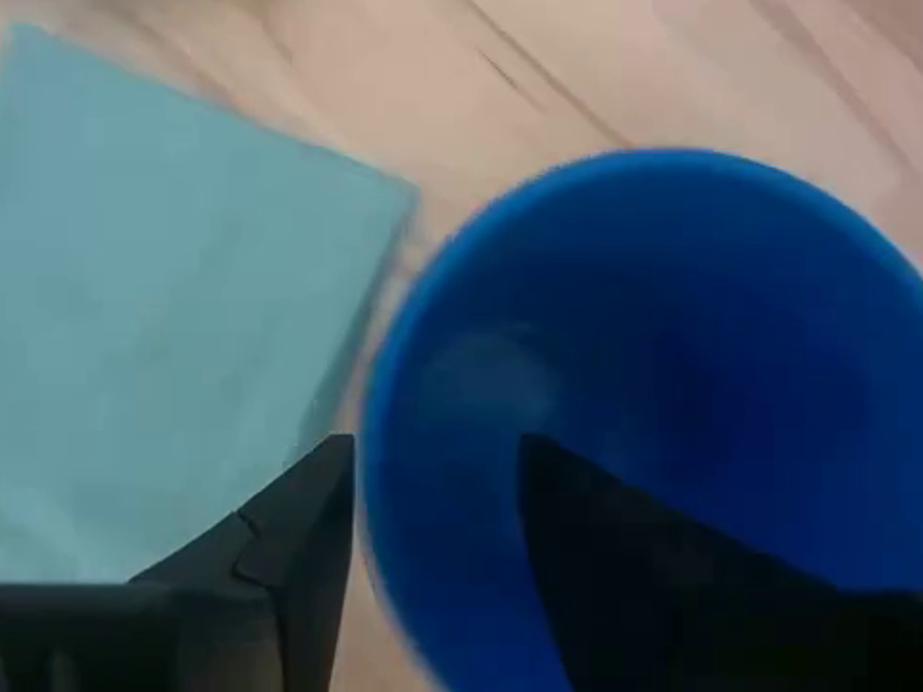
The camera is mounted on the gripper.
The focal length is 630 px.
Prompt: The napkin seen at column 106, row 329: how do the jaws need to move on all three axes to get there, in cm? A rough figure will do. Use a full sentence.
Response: Reaching the napkin seen at column 106, row 329 means the fingers travel 8 cm to the left, 0 cm up and 6 cm forward.

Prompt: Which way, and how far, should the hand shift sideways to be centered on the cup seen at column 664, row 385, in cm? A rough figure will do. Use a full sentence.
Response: Relative to the jaws, the side-to-side position of the cup seen at column 664, row 385 is 6 cm to the right.

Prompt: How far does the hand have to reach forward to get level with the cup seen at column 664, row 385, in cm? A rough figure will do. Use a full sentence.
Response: The forward offset of the cup seen at column 664, row 385 from the gripper's fingertips along the gripper's axis is 5 cm.

